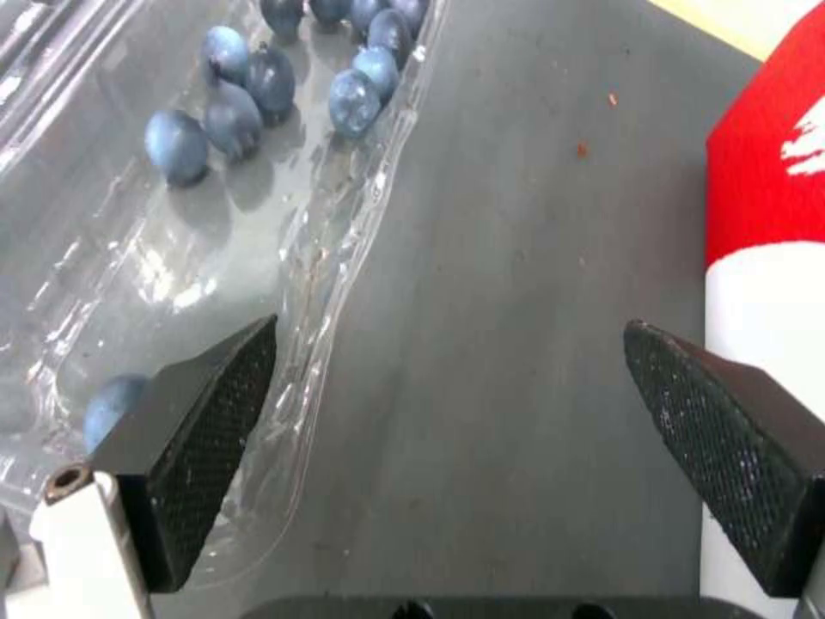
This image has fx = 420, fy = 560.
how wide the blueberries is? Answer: 1.8 centimeters.
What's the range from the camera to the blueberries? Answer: 16.2 centimeters.
